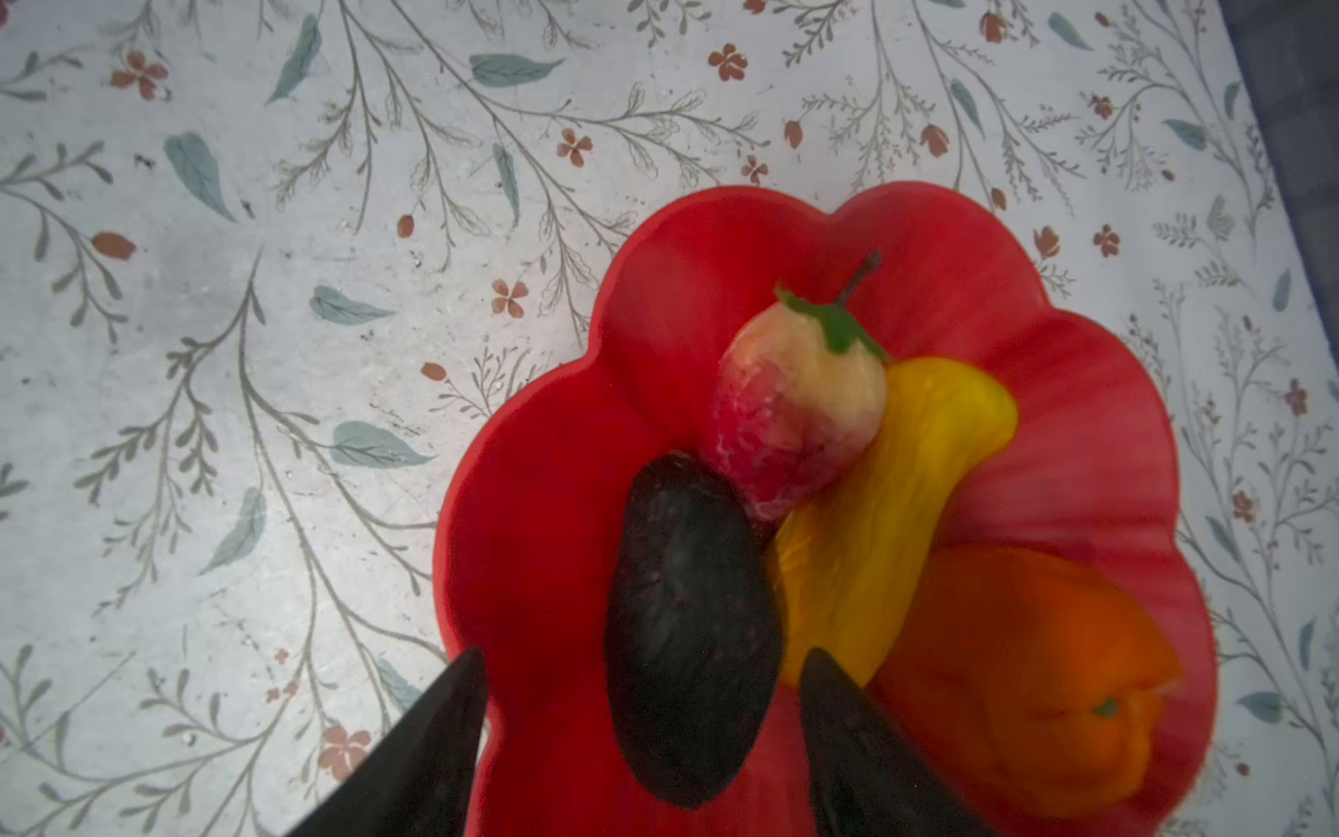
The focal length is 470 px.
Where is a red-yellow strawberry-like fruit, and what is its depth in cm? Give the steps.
Location: (802, 390)
Opposite edges: (746, 323), (872, 438)
Apparent span = sqrt((872 - 746)**2 + (438 - 323)**2) = 171 px
Actual span ~ 4.9 cm
Depth = focal length * actual span / apparent span = 470 * 4.9 / 171 = 13.5 cm
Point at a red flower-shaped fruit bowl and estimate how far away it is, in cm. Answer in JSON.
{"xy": [1076, 492], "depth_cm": 17.6}
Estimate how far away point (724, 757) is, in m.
0.13
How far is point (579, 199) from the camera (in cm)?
18.1
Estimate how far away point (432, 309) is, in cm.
16.6
